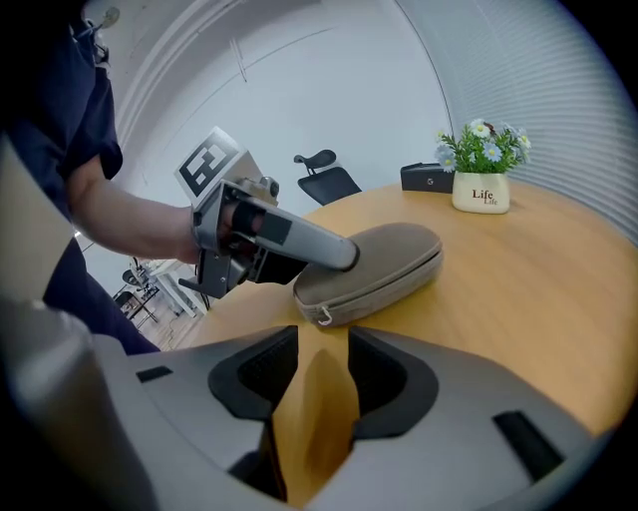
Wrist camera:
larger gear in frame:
No
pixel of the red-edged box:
Can't see any red-edged box
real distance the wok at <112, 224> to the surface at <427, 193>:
No wok in this image
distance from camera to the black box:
38.5cm
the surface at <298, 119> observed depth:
98.5cm
